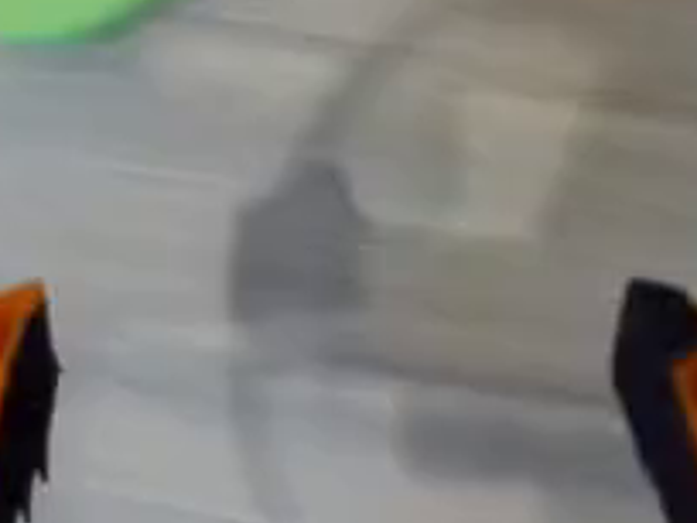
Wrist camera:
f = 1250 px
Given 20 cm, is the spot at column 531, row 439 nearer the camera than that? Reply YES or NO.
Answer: NO
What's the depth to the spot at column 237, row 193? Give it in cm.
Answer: 37.2 cm
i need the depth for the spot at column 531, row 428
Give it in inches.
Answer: 14.8 in
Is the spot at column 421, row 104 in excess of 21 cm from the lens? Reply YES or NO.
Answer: YES
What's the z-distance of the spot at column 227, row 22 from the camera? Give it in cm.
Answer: 36.5 cm
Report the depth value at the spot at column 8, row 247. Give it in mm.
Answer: 380 mm
